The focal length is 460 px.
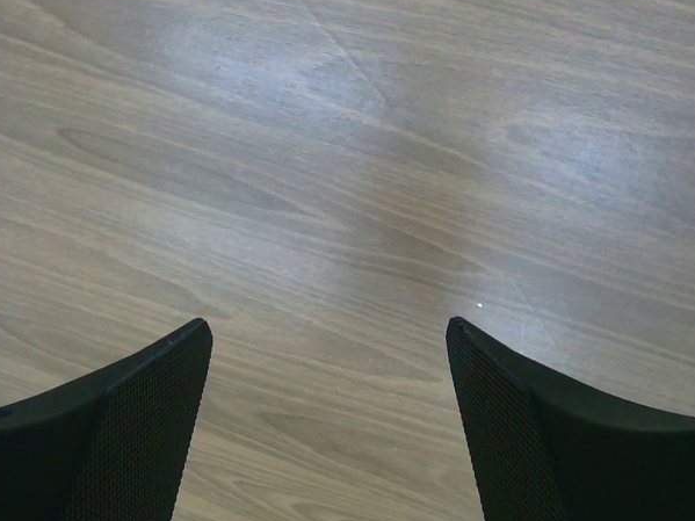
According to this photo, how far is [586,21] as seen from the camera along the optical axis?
0.206m

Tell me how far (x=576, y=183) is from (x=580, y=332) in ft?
0.266

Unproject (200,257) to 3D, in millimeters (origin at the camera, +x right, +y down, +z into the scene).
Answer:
(-90, -2, 278)

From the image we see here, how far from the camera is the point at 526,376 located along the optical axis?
9.4cm

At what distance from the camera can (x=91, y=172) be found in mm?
275

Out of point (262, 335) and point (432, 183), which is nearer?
point (432, 183)

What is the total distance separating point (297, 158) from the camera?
249 millimetres

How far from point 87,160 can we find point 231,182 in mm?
94

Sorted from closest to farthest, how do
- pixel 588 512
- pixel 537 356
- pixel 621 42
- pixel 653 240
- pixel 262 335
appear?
pixel 588 512, pixel 621 42, pixel 653 240, pixel 537 356, pixel 262 335

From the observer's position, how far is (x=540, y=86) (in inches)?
8.55

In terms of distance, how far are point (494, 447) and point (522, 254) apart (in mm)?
155

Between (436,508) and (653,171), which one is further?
(436,508)

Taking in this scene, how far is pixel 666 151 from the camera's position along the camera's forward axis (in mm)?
215

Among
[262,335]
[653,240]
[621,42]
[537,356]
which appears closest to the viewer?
[621,42]

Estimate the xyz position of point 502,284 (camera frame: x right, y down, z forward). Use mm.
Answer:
(85, 13, 248)

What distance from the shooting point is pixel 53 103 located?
0.876ft

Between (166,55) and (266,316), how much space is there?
157 millimetres

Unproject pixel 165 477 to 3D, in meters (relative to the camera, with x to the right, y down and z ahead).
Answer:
(-0.046, 0.054, 0.112)

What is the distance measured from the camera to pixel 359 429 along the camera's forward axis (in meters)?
0.292

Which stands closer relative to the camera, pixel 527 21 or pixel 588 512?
pixel 588 512

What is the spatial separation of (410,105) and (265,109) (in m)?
0.077

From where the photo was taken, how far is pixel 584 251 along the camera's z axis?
0.235m

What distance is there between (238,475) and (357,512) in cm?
8.9
